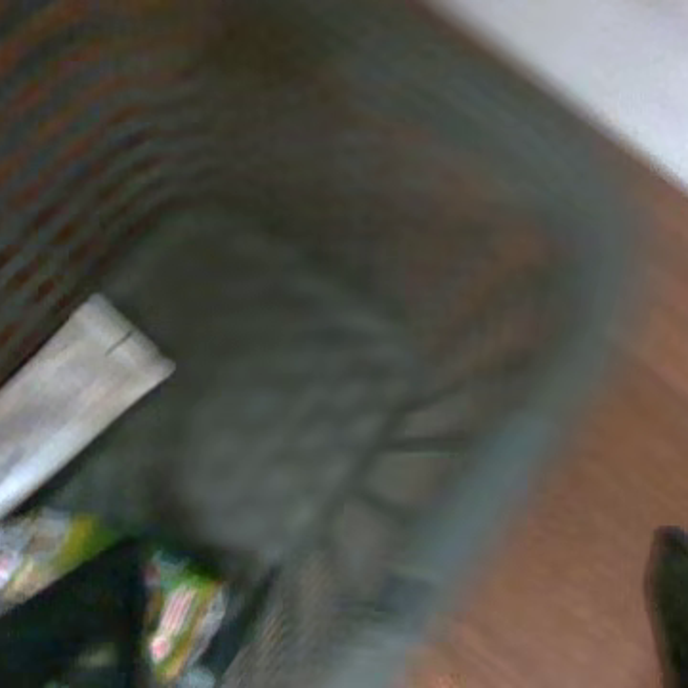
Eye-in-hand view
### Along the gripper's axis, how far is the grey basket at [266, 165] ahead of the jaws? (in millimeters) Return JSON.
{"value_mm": 433}

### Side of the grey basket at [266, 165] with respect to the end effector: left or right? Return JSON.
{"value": "left"}

